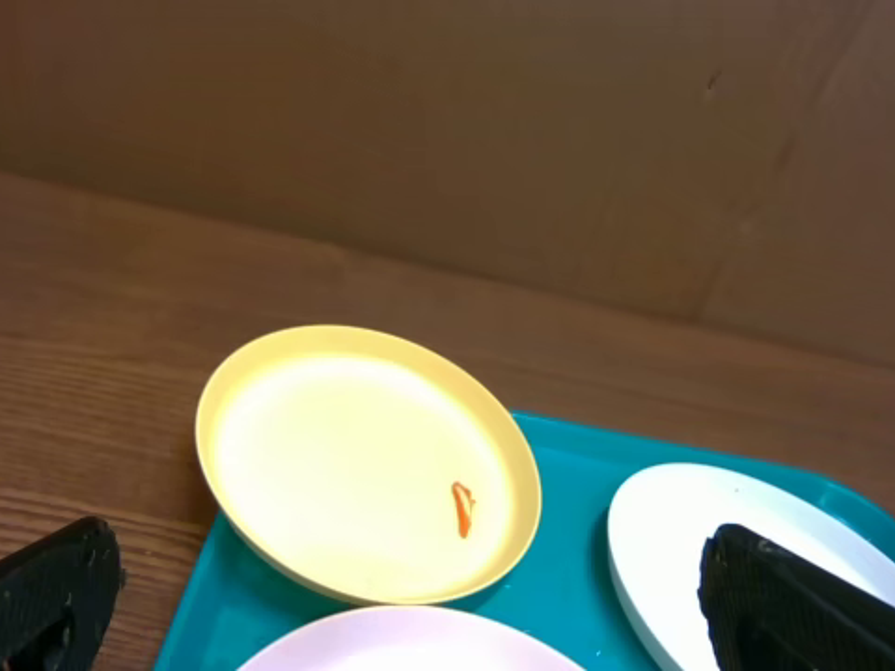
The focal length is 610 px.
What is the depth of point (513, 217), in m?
0.597
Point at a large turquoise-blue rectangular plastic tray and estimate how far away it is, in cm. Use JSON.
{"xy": [245, 604], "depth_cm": 25.8}
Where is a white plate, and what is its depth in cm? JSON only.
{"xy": [675, 500], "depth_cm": 36.1}
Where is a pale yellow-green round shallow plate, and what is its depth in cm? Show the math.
Position in the image: (368, 465)
Edges: (202, 465), (534, 465)
Span in the image = 534 − 202 = 332 px
Real span ≈ 17.8 cm
Distance from the camera = focal length × real span ÷ span in the image = 610 × 17.8 ÷ 332 = 32.7 cm
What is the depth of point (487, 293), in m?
0.595
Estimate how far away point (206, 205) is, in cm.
61.4
